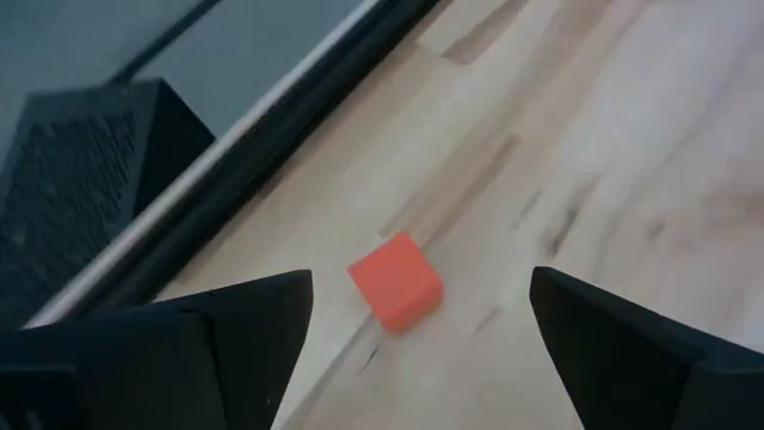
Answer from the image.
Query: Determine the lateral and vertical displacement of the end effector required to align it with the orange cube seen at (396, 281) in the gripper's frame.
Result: The gripper should go 0.006m left and 0.021m down.
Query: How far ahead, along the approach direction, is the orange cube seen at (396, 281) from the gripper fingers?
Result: 0.040m along the approach axis.
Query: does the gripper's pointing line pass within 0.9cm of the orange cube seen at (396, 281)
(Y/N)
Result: N
